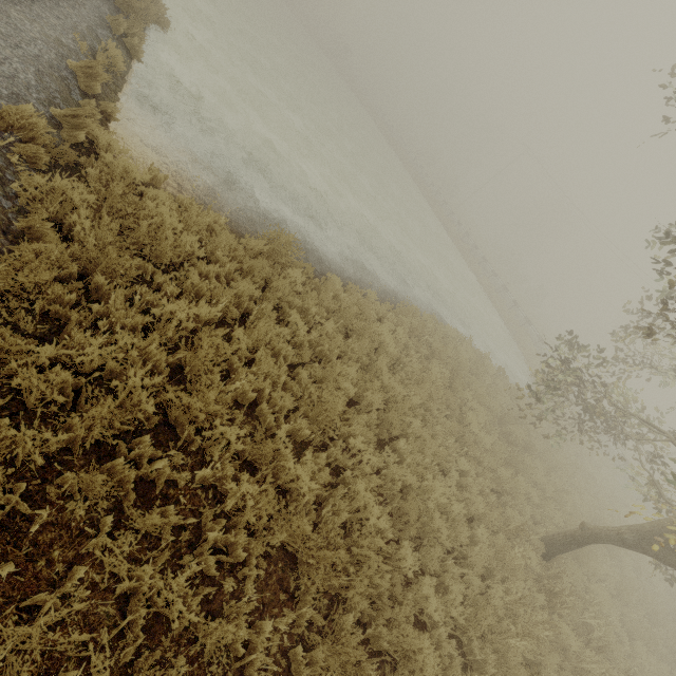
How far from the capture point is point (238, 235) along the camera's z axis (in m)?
7.31

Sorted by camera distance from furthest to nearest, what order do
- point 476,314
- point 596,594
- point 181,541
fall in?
point 476,314
point 596,594
point 181,541

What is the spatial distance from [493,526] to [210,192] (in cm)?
975

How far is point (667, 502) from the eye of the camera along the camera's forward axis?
25.5 feet

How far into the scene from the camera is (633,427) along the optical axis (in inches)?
390

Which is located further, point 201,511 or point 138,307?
point 138,307

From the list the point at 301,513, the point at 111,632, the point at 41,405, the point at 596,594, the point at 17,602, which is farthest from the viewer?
the point at 596,594

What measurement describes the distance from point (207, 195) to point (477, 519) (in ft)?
30.3

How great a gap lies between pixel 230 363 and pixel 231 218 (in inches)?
160

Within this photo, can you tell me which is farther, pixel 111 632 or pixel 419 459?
pixel 419 459

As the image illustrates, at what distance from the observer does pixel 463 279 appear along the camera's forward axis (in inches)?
1041

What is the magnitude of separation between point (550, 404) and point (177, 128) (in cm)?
2142

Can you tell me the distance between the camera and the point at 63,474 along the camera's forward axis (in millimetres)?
3098

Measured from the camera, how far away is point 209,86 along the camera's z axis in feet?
39.3

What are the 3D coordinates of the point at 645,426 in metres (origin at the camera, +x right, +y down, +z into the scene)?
(7.71, 2.21, 8.47)

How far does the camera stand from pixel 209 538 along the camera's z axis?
339 centimetres

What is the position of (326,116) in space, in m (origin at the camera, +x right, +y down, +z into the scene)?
(-0.84, -16.81, 25.67)

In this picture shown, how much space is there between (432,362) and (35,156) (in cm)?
925

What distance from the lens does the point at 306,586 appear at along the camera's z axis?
155 inches

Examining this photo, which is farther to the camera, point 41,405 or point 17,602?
point 41,405

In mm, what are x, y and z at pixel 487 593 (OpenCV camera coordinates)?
(2634, 4496, 5957)

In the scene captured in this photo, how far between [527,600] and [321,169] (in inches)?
658

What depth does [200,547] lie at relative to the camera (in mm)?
3420
